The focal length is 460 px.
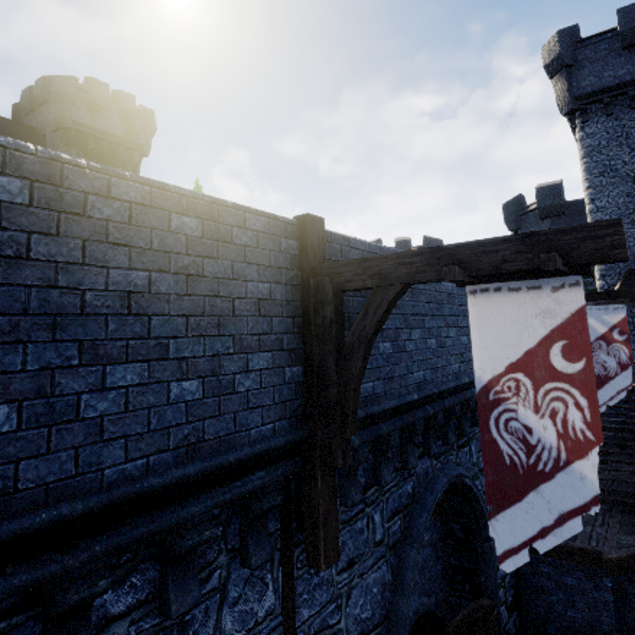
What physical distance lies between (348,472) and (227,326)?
338 centimetres

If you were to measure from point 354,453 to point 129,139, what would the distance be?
115 ft

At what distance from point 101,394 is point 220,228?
189 centimetres

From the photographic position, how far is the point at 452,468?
401 inches

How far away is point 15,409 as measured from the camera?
10.2 ft

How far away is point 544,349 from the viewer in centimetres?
450

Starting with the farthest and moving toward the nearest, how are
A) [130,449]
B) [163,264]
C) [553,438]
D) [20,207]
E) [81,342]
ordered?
1. [553,438]
2. [163,264]
3. [130,449]
4. [81,342]
5. [20,207]

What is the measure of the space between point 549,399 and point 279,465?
9.45 feet

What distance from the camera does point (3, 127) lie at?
30.2 metres

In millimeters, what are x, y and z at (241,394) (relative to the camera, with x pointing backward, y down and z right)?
(-4739, 739, -752)

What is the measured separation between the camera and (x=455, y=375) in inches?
386

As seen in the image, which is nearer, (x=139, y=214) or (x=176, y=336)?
(x=139, y=214)

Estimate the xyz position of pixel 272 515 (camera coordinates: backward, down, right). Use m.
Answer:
(-5.75, 2.29, -0.53)

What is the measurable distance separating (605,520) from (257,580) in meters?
12.4

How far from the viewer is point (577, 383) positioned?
14.3ft

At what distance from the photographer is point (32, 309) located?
3.18 metres

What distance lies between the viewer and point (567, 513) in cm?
443

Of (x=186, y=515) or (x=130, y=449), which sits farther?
(x=186, y=515)

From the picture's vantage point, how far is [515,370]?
466 cm

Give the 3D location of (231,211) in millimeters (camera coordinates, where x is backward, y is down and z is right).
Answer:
(-4724, -1124, -892)

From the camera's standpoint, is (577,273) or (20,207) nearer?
(20,207)

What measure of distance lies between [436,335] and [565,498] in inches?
192

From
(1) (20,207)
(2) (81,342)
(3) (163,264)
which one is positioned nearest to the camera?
(1) (20,207)
